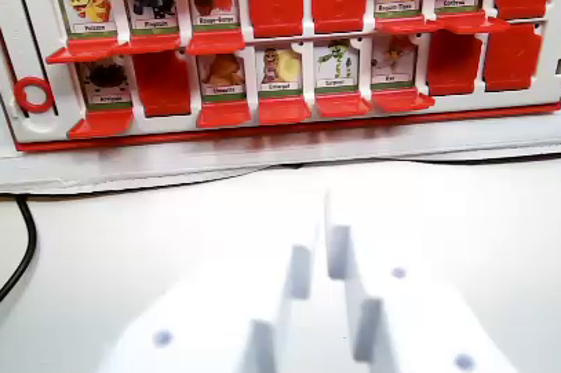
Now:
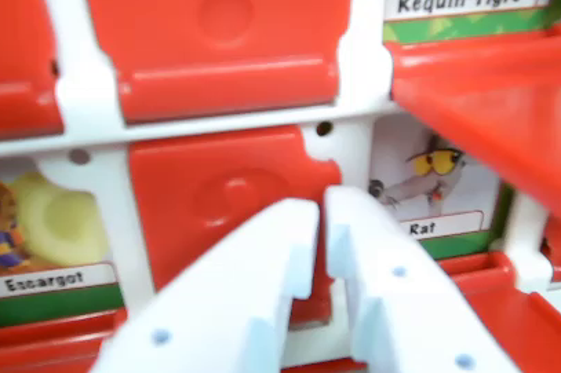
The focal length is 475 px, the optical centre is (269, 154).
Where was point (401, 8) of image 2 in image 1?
[379, 9]
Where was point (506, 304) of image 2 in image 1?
[412, 95]
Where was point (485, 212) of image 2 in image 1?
[410, 74]
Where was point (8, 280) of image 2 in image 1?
[271, 84]
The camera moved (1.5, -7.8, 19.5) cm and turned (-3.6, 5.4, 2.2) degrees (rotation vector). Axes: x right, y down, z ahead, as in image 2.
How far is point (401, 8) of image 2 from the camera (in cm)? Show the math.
Match in image 1: (379, 9)
Lens distortion: small
With the camera's turn undone = (379, 9) rotated by (3.6, -5.4, -2.2) degrees = (328, -25)
Parallax in x = 328 - 401 = -73 px
Pixels from centre = 328 - 269 = 59 px
Depth = (focal length * move right - pixels from centre * move ahead) / parallax = (475 * 1.5 - 59 * 19.5) / (-73) = (712.5 - 1150.5) / (-73) = -438 / (-73) = 6.0 cm
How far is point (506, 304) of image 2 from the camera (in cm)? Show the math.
Match in image 1: (412, 95)
Lens distortion: small
With the camera's turn undone = (412, 95) rotated by (3.6, -5.4, -2.2) degrees = (363, 62)
Parallax in y = 62 - 304 = -242 px
Pixels from centre = 62 - 154 = -92 px
Depth = (focal length * move down - pixels from centre * move ahead) / parallax = (475 * (-7.8) - (-92) * 19.5) / (-242) = (-3705 - (-1794)) / (-242) = -1911 / (-242) = 7.9 cm
